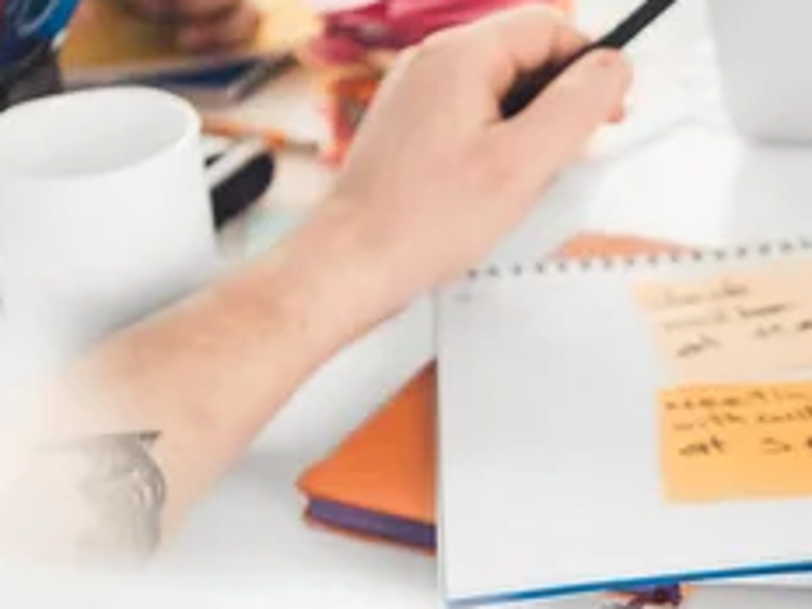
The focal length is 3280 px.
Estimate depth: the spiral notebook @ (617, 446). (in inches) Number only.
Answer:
43.1
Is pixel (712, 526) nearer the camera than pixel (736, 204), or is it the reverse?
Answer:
pixel (712, 526)
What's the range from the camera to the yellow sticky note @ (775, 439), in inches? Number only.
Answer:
43.0
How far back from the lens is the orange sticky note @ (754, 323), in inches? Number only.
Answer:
45.3
